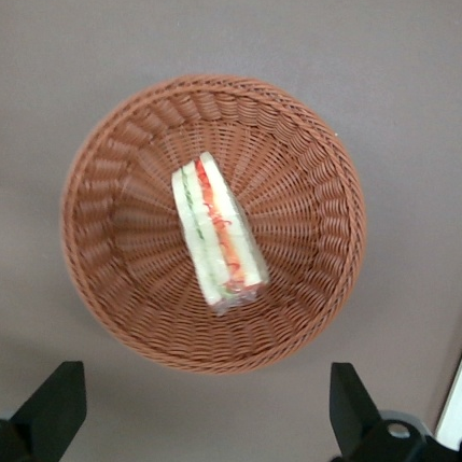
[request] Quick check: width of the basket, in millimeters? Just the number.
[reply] 287
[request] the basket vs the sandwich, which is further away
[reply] basket
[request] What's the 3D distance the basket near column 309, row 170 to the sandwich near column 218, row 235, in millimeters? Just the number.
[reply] 129
